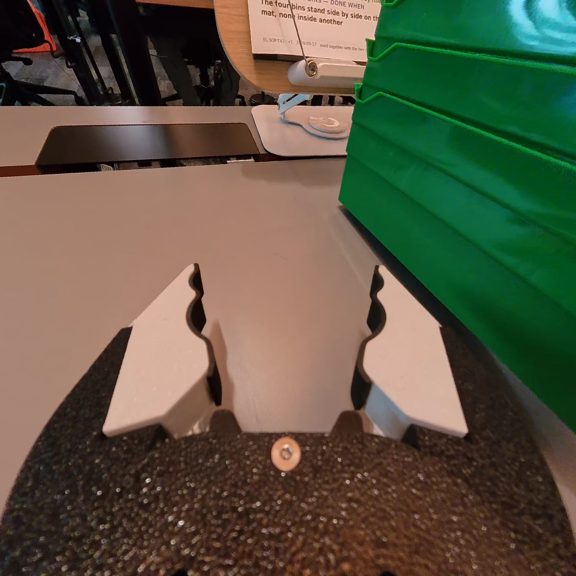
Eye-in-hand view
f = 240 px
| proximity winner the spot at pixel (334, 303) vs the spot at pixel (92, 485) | The spot at pixel (92, 485) |
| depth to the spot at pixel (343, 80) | 0.233 metres |
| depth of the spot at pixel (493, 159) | 0.128 metres |
